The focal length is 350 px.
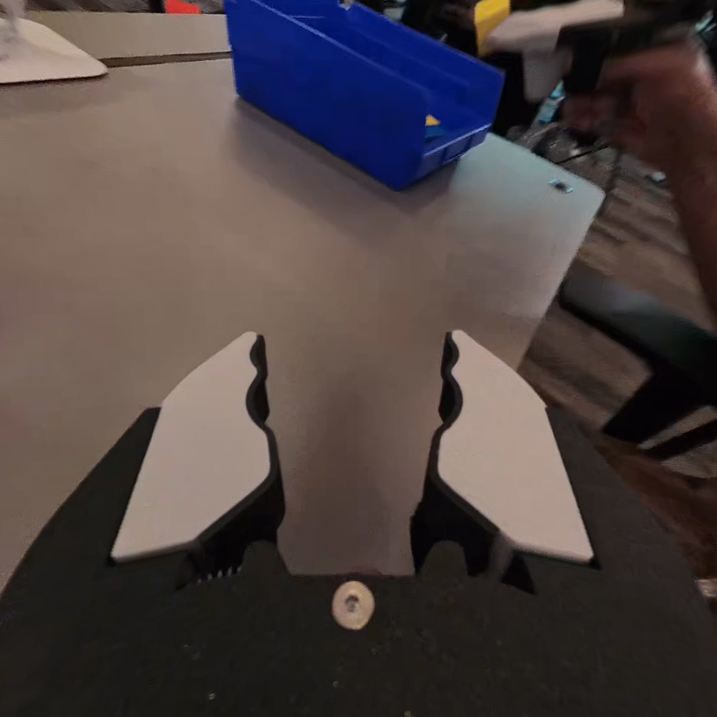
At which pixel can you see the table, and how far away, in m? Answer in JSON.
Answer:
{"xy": [165, 234], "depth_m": 0.283}

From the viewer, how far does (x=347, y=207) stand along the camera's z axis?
1.215 ft

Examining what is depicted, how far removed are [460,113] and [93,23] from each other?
0.531 m

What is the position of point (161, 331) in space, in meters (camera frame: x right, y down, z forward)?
(-0.128, -0.018, 0.229)

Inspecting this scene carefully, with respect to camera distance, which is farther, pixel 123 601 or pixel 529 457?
pixel 529 457

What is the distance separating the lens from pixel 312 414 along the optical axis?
219 mm

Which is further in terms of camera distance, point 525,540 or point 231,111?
point 231,111

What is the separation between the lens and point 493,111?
47.4cm

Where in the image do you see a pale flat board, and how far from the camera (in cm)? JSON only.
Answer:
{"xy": [27, 56], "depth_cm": 39.3}

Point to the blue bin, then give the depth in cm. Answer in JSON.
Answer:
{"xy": [347, 88], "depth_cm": 37.2}

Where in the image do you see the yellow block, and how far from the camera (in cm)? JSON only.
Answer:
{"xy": [491, 19], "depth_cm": 28.3}

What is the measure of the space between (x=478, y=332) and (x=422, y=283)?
0.067 m

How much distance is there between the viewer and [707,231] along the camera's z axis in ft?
1.014

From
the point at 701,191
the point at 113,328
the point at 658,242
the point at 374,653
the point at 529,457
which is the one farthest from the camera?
the point at 658,242

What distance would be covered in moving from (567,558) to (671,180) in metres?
0.404

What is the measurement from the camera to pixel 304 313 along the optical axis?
0.268 m

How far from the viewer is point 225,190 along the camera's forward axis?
1.108 feet

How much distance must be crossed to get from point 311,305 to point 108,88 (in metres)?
0.384

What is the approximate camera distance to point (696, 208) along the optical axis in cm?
31.0

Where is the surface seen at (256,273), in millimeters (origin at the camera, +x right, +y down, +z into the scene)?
(-81, -68, 281)

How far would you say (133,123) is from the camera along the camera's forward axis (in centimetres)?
37.1
